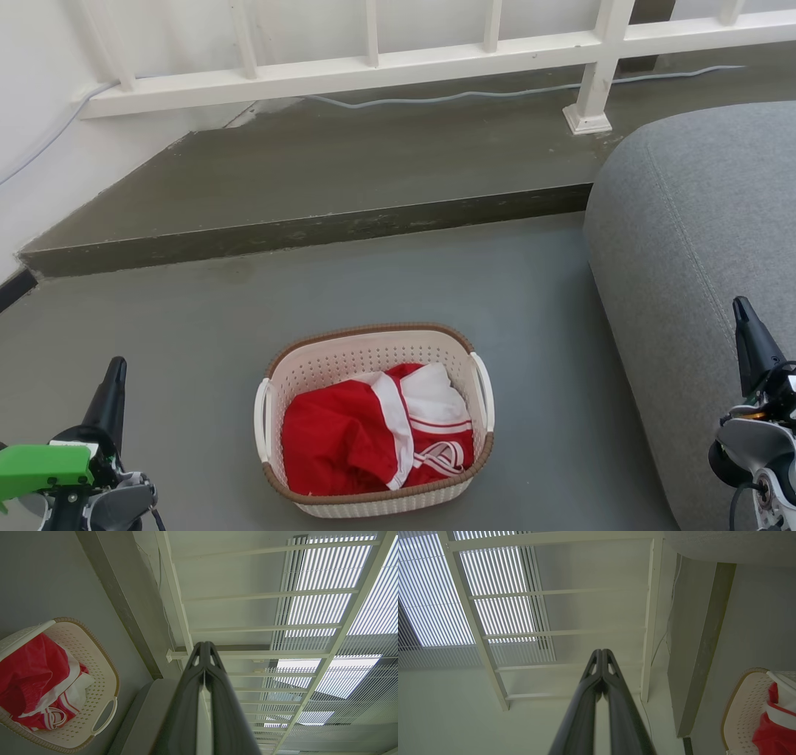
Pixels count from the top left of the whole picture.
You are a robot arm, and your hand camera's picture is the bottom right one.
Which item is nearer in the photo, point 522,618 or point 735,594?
point 735,594

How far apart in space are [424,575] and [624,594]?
1.21 metres

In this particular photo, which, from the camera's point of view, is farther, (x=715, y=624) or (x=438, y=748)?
(x=438, y=748)

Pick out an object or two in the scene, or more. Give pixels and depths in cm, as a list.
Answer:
- basket (744, 713): 41.2 cm

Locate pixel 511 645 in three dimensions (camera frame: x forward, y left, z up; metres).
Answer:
(0.994, 0.539, -0.013)

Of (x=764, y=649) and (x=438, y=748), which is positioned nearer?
(x=764, y=649)

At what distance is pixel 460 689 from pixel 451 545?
0.90m

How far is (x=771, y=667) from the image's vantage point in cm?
41.4

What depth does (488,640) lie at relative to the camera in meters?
0.83

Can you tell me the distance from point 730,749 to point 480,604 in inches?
47.27

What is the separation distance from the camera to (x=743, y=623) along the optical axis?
0.50 metres

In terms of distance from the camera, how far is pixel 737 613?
1.713ft

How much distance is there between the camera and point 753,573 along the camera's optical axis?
1.464ft

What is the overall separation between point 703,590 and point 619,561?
0.47 metres

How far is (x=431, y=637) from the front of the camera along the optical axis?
1.05 metres

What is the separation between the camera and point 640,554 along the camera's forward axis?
85.1 cm

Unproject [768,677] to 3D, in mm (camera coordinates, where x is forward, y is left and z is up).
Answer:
(354, -406, -83)

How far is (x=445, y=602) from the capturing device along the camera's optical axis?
0.95 meters
